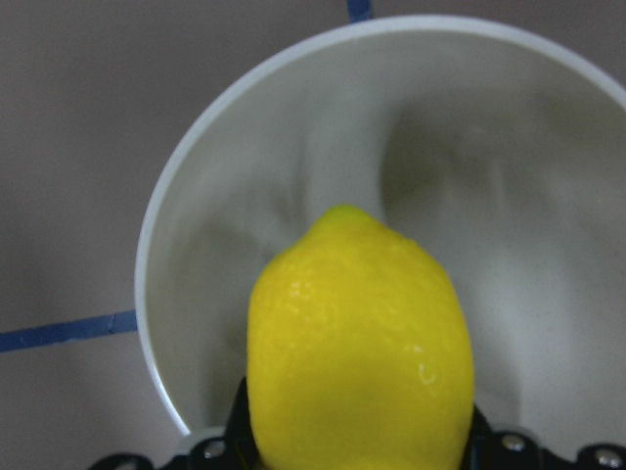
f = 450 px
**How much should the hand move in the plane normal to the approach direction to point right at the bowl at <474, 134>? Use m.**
right by 0.053 m and up by 0.095 m

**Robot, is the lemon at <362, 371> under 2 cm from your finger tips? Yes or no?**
no

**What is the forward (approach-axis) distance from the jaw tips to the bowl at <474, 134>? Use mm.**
37 mm

